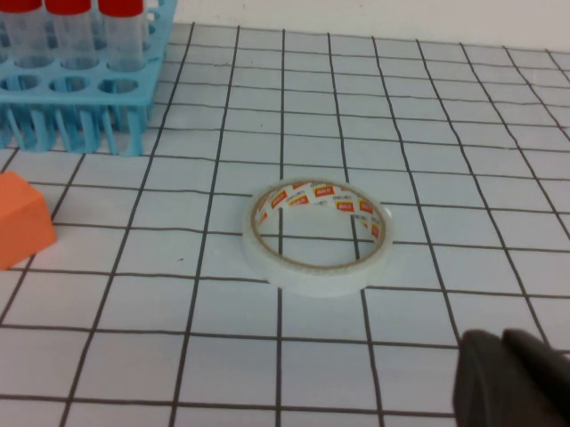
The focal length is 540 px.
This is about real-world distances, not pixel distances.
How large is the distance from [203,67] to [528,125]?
11.96 inches

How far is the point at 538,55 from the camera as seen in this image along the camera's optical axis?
0.600 meters

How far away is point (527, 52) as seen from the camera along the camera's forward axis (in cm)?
60.1

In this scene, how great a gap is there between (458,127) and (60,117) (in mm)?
325

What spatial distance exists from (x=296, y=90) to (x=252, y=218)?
0.666ft

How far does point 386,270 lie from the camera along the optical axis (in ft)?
1.104

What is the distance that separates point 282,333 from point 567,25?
50.9 cm

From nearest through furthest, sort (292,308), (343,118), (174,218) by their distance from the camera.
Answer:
(292,308), (174,218), (343,118)

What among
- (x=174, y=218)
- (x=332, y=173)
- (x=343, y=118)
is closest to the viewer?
(x=174, y=218)

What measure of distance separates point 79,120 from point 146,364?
0.210 m

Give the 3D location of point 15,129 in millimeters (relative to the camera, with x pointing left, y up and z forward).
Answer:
(189, 66, 392)

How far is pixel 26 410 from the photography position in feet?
0.825

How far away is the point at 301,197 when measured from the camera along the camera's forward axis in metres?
0.373

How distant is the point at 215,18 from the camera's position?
586 millimetres

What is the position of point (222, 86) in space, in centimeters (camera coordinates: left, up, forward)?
(5.1, 12.3, 49.5)

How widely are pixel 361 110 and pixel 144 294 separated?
0.882ft

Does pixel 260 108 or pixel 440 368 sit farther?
pixel 260 108

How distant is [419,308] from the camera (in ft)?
1.040

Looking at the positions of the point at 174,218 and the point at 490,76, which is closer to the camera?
the point at 174,218

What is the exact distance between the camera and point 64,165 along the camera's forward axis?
393 millimetres

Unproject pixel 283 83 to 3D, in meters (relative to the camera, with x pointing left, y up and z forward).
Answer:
(-0.006, 0.129, 0.508)

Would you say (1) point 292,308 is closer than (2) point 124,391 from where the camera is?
No

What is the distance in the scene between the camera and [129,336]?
0.286 metres
